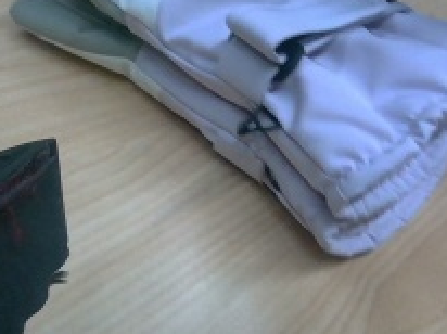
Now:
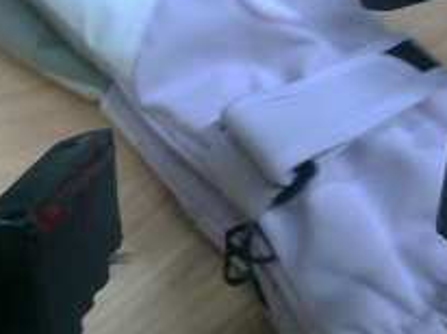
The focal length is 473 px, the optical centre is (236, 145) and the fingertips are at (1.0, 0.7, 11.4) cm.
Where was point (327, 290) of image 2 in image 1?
[321, 133]
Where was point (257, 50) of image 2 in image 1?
out of view
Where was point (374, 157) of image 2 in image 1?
[351, 50]
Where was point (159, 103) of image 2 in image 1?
[179, 36]
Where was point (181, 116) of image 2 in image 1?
[196, 40]
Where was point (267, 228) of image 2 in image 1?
[270, 105]
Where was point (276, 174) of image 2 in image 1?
[270, 48]
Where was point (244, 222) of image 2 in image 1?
[252, 112]
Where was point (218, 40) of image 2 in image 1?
out of view
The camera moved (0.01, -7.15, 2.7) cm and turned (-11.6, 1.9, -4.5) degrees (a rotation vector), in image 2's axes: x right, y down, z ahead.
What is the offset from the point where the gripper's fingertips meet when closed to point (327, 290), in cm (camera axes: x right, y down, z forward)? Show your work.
In image 1: (321, 133)
Lens distortion: small
Without the rotation = (321, 133) rotated by (11.6, -1.9, 4.5) degrees = (311, 42)
Shift in y = 42 - 290 = -248 px
Pixels from centre = 42 - 145 = -103 px
Depth = (focal length × move down - pixels from centre × move ahead) / shift = (473 × (-7.15) - (-103) × 2.7) / (-248) = (-3381.95 - (-278.1)) / (-248) = -3103.85 / (-248) = 12.5 cm
Right of the camera = (x - centre x) × depth / focal length = (327 - 236) × 12.5 / 473 = 2.4 cm
Down from the camera = (y - centre y) × depth / focal length = (290 - 145) × 12.5 / 473 = 3.8 cm
Offset = (right, down, depth) - fingertips = (2.4, 3.8, 12.5) - (1.0, 0.7, 11.4) = (1.4, 3.1, 1.1) cm
Between the fingers? no
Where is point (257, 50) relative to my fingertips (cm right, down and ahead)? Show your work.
In image 1: out of view, so can't triangulate
Depth ≈ 15.5 cm
Right of the camera = (x - centre x) × depth / focal length = (257 - 236) × 15.5 / 473 = 0.7 cm
Down from the camera = (y - centre y) × depth / focal length = (50 - 145) × 15.5 / 473 = -3.1 cm
Offset = (right, down, depth) - fingertips = (0.7, -3.1, 15.5) - (1.0, 0.7, 11.4) = (-0.3, -3.8, 4.1) cm
Between the fingers? no
